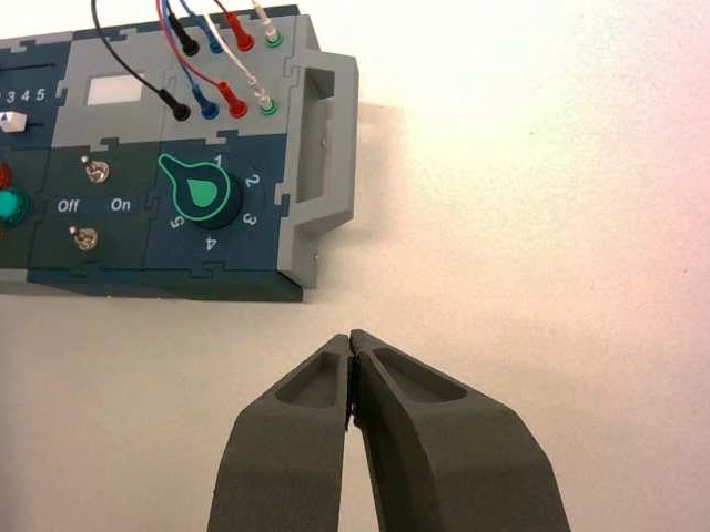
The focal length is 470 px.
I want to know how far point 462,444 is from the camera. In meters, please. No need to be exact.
0.08m.
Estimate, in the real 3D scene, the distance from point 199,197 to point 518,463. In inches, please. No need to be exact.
11in.
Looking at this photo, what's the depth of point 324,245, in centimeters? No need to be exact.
40cm.
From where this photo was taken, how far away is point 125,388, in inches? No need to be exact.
15in.
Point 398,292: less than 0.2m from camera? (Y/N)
N.
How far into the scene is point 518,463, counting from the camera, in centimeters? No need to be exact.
7cm.
